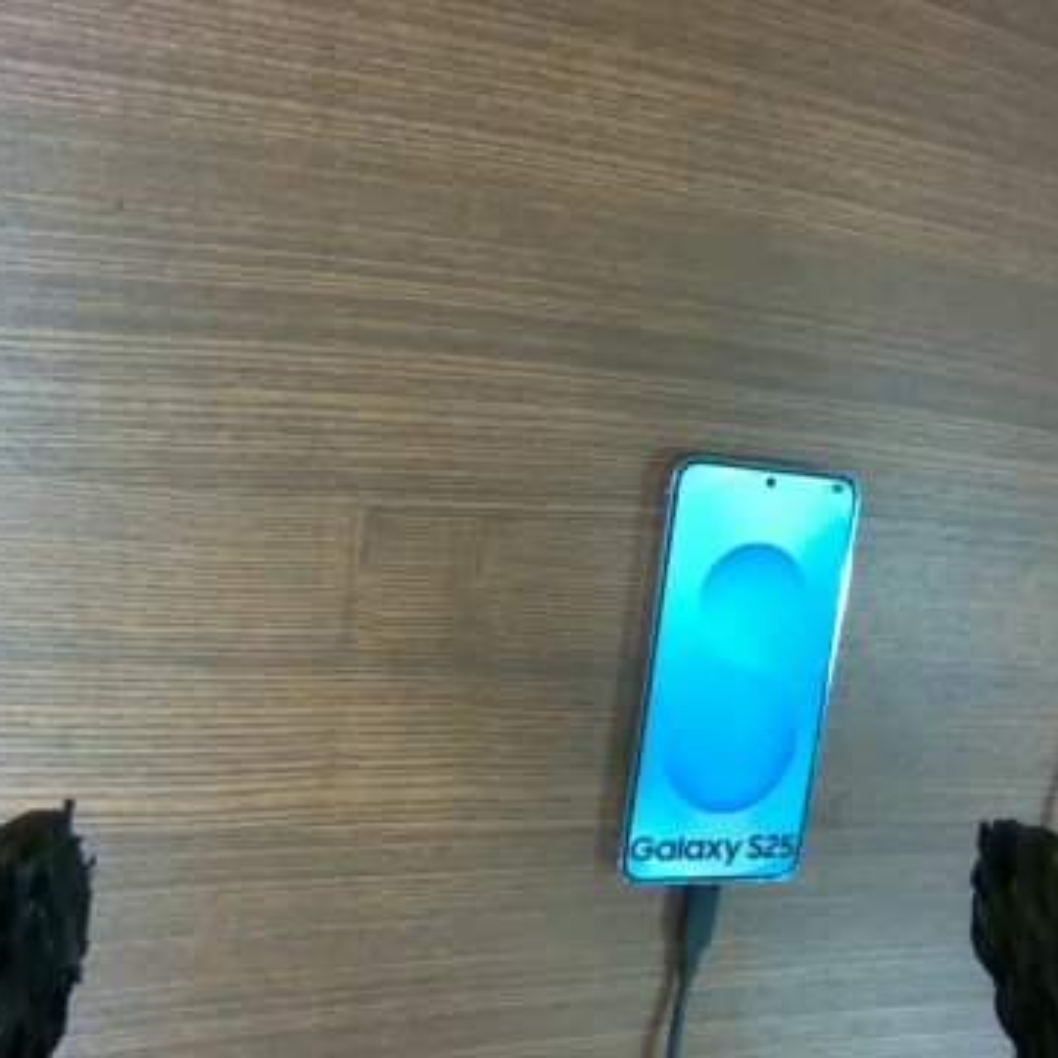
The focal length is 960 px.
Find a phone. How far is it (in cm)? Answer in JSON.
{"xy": [759, 518], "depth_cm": 31.8}
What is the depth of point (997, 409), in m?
0.353
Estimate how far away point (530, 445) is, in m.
0.301
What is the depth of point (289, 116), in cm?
26.7
